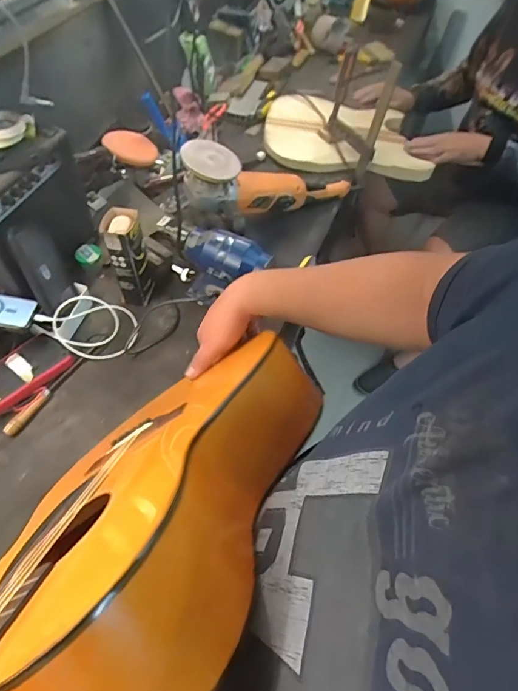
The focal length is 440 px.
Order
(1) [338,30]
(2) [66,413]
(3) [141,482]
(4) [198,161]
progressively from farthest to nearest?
(1) [338,30], (4) [198,161], (2) [66,413], (3) [141,482]

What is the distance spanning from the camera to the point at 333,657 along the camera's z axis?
0.779ft

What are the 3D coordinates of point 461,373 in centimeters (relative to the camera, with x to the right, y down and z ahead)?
(11.4, 1.5, 24.8)

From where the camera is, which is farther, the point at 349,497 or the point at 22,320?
the point at 22,320

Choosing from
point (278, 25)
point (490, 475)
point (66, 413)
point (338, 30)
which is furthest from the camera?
point (338, 30)

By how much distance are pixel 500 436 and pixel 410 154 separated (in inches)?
48.80

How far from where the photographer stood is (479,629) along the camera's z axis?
0.18 m

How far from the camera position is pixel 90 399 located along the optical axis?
2.526 ft

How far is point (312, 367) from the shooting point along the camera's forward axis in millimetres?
1655

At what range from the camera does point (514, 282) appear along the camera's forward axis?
0.26 metres

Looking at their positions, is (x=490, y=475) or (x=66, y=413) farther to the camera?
(x=66, y=413)

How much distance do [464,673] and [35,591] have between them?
25.4cm

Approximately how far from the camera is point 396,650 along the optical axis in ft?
0.68

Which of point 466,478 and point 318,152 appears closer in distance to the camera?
point 466,478

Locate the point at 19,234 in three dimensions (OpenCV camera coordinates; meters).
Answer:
(-0.403, -0.187, 0.738)

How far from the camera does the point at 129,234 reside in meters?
0.74

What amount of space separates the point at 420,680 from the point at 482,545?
0.06 m

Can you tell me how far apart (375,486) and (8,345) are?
2.401 ft

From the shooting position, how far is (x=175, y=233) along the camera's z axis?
866 mm

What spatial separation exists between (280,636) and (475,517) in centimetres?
15.5

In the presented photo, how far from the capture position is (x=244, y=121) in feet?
4.24

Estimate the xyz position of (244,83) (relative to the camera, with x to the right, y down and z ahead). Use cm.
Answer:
(-4.2, -76.9, 129.4)
